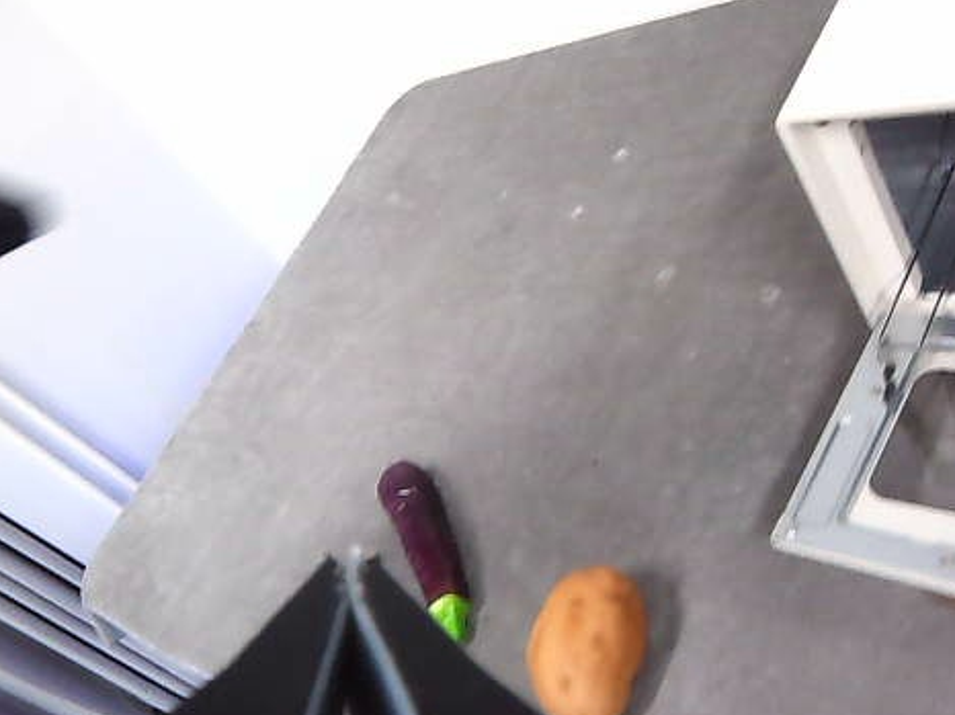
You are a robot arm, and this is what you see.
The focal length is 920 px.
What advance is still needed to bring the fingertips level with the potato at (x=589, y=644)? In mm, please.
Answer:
About 321 mm along the axis.
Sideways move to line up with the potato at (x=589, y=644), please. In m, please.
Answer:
My estimate is 0.131 m right.
